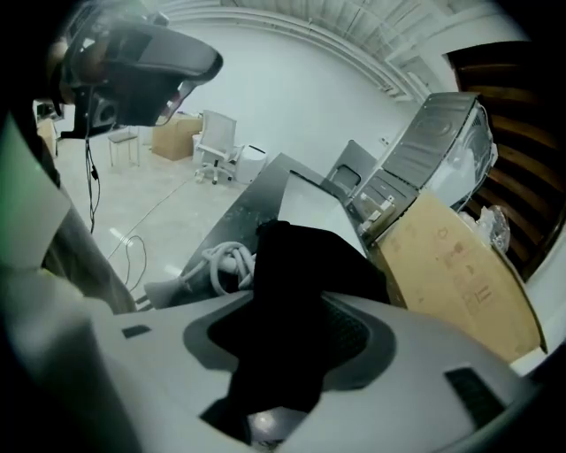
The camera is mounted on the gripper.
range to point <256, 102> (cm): 170.0
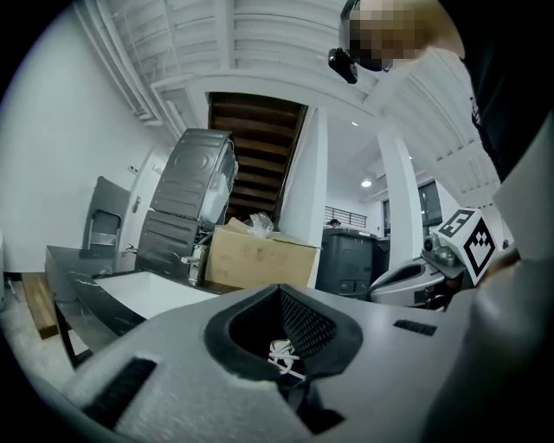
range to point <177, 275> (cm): 50.7
